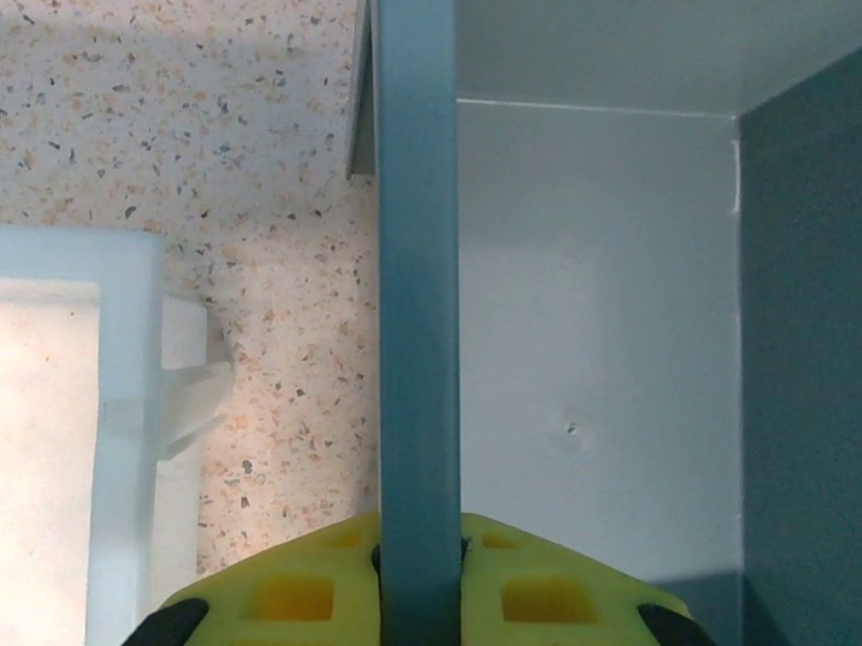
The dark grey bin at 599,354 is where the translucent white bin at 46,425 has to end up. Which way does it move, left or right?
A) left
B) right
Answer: B)
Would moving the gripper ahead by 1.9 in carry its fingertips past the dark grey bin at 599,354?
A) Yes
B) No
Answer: B)
